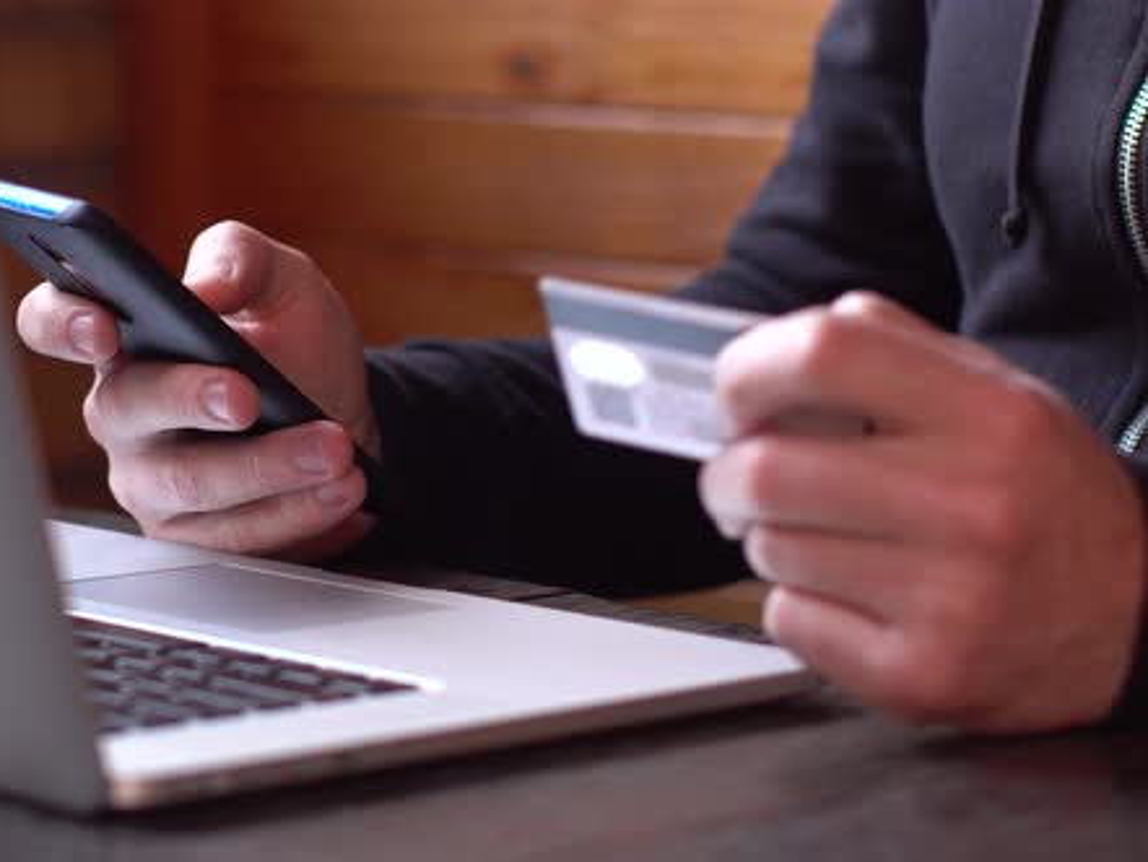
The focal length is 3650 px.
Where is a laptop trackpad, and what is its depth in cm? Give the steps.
Location: (240, 598)
Edges: (68, 590), (440, 608)
Size in pixels = √((440 - 68)² + (608 - 590)²) = 372 px
True size ≈ 10.1 cm
Distance = focal length · true size / size in pixels = 3650 · 10.1 / 372 = 99.1 cm
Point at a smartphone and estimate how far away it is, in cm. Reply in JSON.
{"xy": [141, 297], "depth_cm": 101.0}
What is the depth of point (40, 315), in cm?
106.4
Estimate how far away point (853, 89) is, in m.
1.335
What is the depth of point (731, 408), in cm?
83.5
